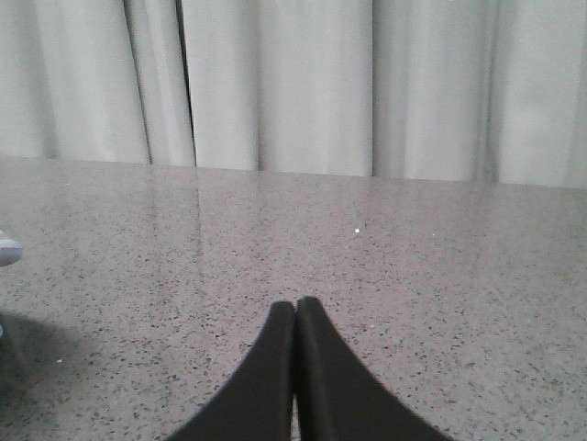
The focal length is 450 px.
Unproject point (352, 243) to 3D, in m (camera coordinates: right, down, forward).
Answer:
(0.051, 0.030, 0.411)

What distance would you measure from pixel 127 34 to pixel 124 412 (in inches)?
22.19

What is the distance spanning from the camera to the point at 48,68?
68.6 centimetres

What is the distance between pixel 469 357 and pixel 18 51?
72.4cm

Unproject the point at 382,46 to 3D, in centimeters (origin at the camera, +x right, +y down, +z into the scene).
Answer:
(10.9, -21.0, 57.7)

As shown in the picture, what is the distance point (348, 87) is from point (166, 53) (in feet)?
0.837

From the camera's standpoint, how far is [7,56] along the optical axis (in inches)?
26.32

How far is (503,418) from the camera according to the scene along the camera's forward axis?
22.0 centimetres

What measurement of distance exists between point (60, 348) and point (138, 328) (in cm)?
4.4

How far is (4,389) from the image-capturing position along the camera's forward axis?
0.236 metres

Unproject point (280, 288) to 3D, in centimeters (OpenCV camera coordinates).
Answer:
(-1.2, 5.8, 33.4)

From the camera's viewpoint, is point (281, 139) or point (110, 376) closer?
point (110, 376)

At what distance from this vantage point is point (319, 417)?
0.219 ft

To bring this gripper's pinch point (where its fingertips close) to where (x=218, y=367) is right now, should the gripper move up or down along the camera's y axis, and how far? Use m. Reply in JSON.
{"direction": "down", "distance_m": 0.056}

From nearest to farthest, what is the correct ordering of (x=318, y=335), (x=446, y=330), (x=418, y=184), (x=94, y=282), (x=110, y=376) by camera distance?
1. (x=318, y=335)
2. (x=110, y=376)
3. (x=446, y=330)
4. (x=94, y=282)
5. (x=418, y=184)

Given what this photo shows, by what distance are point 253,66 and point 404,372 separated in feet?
1.595

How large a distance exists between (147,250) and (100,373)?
6.30 inches

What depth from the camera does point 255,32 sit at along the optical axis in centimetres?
61.3

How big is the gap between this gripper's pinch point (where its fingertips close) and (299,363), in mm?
27

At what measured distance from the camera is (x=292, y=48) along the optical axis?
0.610 m

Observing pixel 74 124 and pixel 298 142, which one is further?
pixel 74 124

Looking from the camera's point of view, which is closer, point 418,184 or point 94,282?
point 94,282

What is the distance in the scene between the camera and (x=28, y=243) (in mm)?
408

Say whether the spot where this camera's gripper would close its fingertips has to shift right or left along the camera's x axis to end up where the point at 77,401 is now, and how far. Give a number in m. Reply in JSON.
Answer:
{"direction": "left", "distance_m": 0.112}

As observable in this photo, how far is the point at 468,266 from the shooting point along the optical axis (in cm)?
37.1

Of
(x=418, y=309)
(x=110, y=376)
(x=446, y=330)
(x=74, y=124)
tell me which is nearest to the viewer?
(x=110, y=376)

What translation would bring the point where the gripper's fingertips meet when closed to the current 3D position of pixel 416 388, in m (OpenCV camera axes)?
(0.063, 0.061, 0.121)
